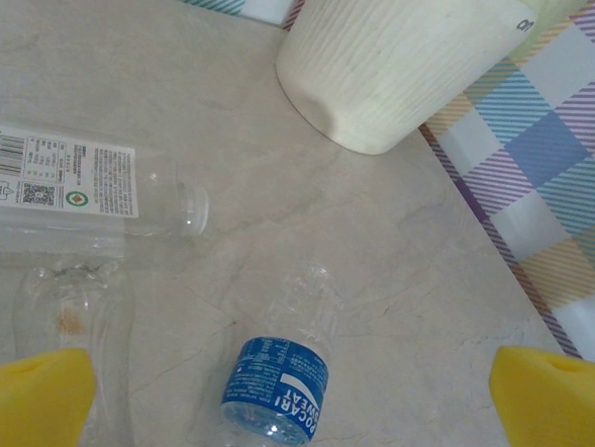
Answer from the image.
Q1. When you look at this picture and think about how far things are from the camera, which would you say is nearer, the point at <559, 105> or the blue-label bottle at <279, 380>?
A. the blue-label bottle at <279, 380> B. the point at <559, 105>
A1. A.

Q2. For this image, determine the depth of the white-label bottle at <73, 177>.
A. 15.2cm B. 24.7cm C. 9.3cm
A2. B.

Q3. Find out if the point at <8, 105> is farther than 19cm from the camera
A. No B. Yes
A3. B.

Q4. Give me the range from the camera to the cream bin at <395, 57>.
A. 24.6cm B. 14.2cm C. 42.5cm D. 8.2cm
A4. C.

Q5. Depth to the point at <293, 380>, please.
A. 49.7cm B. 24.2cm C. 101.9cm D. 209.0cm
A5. B.

